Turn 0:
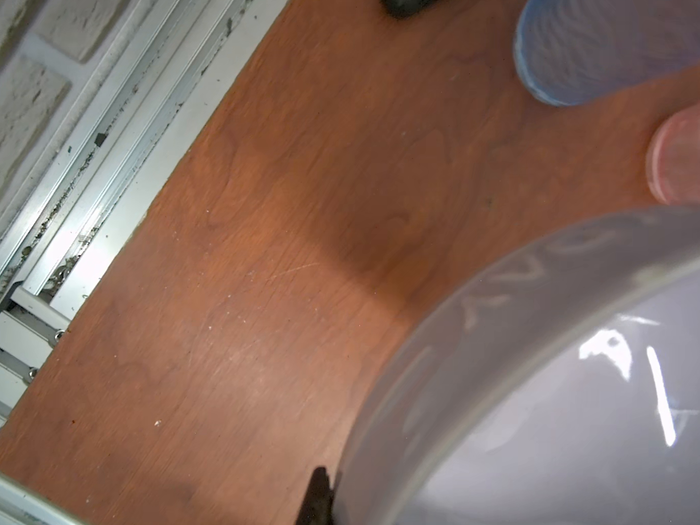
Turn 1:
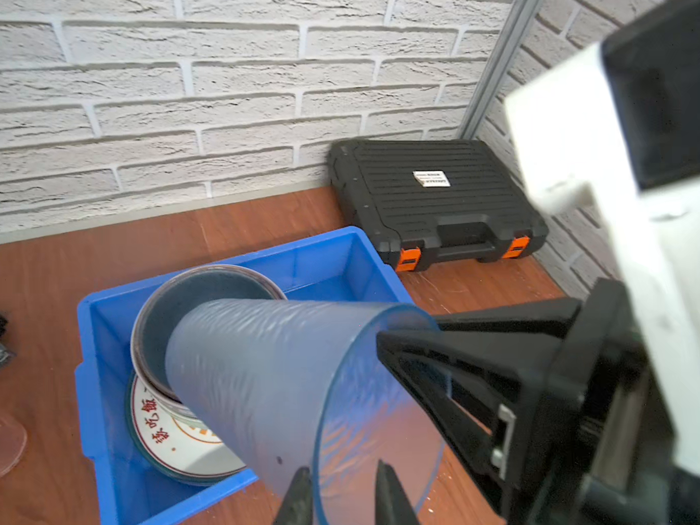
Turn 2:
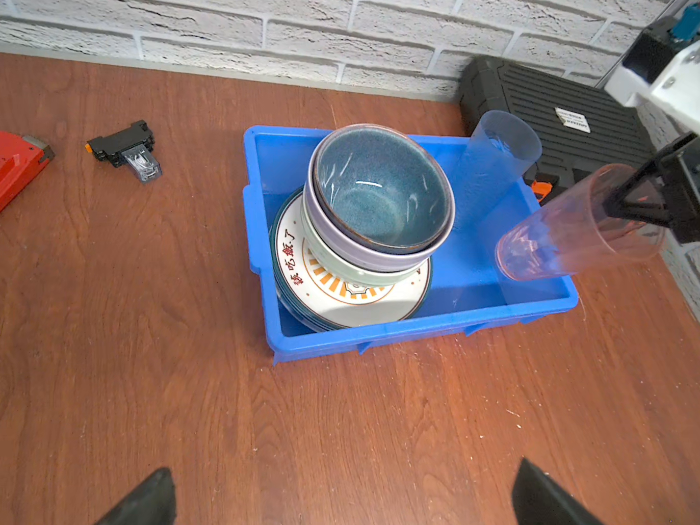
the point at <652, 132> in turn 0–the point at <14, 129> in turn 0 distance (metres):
0.382
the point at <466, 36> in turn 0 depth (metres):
0.210
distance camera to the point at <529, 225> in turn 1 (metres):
0.654
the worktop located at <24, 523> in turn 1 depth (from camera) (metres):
0.326
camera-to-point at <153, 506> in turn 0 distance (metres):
0.217
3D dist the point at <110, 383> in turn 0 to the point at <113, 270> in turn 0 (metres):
0.066
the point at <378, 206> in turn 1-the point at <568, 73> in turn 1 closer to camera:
point at <568, 73> in turn 1
